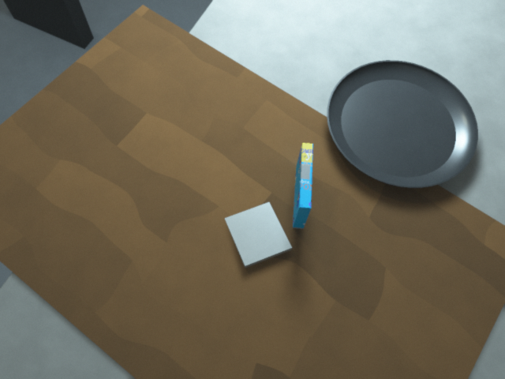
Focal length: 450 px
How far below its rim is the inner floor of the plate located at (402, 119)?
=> 16 mm.
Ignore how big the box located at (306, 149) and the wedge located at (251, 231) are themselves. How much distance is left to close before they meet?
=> 13 mm.
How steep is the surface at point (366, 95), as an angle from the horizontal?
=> 0 degrees.
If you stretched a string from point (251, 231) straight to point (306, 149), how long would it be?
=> 122 mm.
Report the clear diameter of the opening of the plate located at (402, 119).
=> 204 mm.
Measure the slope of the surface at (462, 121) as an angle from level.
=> 31 degrees.
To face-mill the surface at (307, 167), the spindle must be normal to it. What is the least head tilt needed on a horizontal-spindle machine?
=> 89 degrees.
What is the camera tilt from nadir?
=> 25 degrees.
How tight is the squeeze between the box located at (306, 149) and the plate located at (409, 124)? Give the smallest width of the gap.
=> 47 mm.
